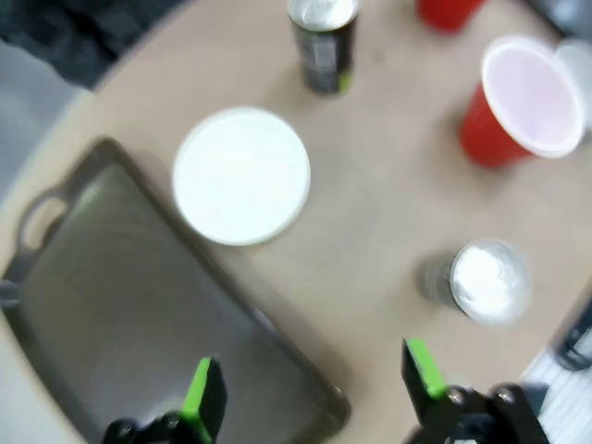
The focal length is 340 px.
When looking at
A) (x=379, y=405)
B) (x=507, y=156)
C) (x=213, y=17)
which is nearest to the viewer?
(x=507, y=156)

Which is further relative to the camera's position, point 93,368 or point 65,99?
point 65,99

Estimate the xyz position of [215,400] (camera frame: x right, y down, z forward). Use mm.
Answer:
(-32, 68, 119)

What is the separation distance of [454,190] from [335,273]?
0.462ft

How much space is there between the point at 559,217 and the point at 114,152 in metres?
0.49

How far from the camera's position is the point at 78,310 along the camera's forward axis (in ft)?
1.04

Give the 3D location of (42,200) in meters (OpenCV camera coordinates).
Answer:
(-0.288, -0.031, 0.305)

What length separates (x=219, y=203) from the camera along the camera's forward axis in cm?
26.6

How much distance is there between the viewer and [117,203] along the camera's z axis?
32.4cm

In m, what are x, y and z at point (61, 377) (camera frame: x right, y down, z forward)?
(-0.288, 0.185, 0.312)

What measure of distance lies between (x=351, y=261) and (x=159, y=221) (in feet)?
0.62

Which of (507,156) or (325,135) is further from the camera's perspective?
(325,135)

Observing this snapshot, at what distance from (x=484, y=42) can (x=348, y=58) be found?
200mm

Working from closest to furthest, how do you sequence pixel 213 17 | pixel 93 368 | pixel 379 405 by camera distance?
1. pixel 379 405
2. pixel 93 368
3. pixel 213 17

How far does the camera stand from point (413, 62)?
313mm

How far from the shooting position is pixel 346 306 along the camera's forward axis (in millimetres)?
298

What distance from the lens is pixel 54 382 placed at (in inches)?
11.98

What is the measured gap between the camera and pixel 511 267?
17.9cm

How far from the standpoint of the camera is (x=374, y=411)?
287 millimetres

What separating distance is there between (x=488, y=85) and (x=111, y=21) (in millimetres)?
440

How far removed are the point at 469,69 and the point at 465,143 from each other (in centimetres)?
9.8

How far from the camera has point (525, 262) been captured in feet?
0.94

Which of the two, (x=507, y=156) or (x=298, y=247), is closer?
(x=507, y=156)
